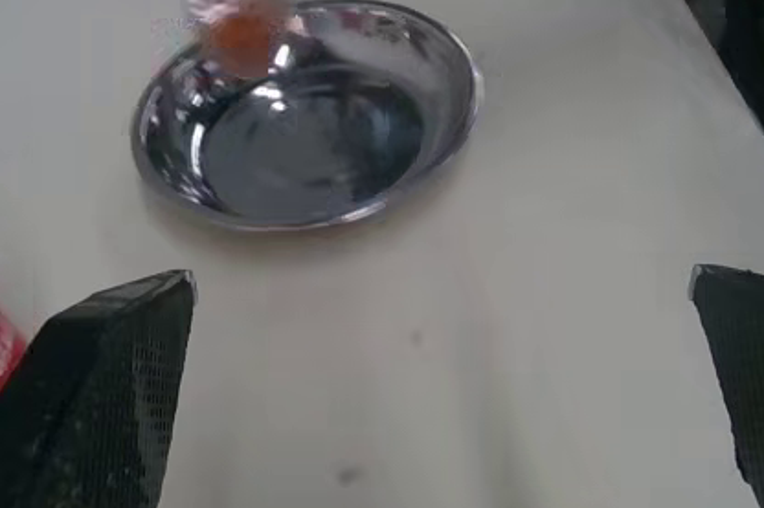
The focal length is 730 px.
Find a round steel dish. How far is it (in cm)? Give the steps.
Pixel: (362, 105)
Edges: (148, 182), (469, 56)
Size in the image = sqrt((469 - 148)^2 + (182 - 56)^2) = 345 px
Actual size ≈ 13.5 cm
Distance = focal length * actual size / size in the image = 730 * 13.5 / 345 = 28.6 cm
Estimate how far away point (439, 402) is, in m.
0.224
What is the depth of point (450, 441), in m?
0.215
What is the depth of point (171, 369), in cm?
9.1
